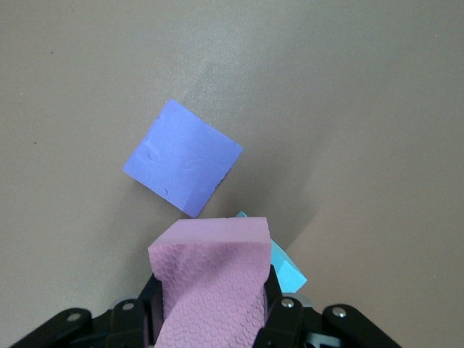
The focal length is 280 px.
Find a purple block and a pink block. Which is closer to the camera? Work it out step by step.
Purple block: pixel (184, 157), depth: about 18.8 cm
Pink block: pixel (210, 262), depth: about 13.6 cm
Comparison: 13.6 < 18.8
Answer: pink block
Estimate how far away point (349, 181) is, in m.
0.263
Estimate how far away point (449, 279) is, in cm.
28.7
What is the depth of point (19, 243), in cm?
23.6
